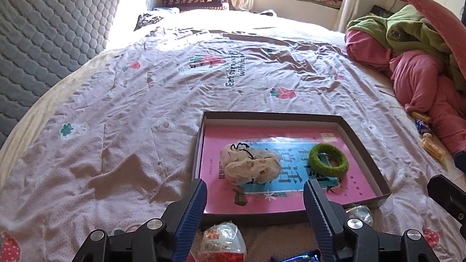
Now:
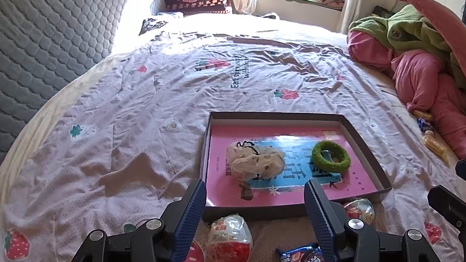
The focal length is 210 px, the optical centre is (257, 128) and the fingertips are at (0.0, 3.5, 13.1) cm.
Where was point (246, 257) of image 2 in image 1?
out of view
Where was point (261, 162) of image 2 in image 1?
[256, 167]
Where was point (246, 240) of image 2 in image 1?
[240, 250]
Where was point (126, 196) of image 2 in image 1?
[116, 200]
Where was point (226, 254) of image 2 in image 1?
out of view
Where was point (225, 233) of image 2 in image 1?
[218, 242]
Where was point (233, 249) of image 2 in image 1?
[226, 260]
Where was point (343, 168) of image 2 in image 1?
[341, 172]
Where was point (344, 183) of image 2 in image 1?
[342, 188]
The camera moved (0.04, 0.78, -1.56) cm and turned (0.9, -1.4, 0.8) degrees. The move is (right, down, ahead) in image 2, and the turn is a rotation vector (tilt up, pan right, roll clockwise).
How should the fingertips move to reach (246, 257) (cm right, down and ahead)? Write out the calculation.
Same point in image 1: out of view, so can't triangulate
Estimated depth ≈ 19.5 cm
Right of the camera ≈ -1.2 cm
Down from the camera ≈ 13.8 cm
Offset = (right, down, depth) - fingertips = (-1.2, 13.8, 19.5) - (0.0, 3.5, 13.1) = (-1.2, 10.3, 6.4) cm
Would the fingertips close on that exact spot? no
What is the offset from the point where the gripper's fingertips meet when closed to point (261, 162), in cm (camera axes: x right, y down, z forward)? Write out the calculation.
Same point in image 1: (256, 167)
Lens distortion: small
Corrected for the turn = (256, 167) rotated by (-0.9, 1.4, -0.8) degrees = (262, 170)
Shift in y = 170 - 162 = 8 px, too small to triangulate
Estimated depth ≈ 29.4 cm
Right of the camera = (x - centre x) * depth / focal length = (261 - 257) * 29.4 / 210 = 0.6 cm
Down from the camera = (y - centre y) * depth / focal length = (162 - 128) * 29.4 / 210 = 4.8 cm
Offset = (right, down, depth) - fingertips = (0.6, 4.8, 29.4) - (0.0, 3.5, 13.1) = (0.6, 1.3, 16.3) cm
Would the fingertips close on that exact spot? no
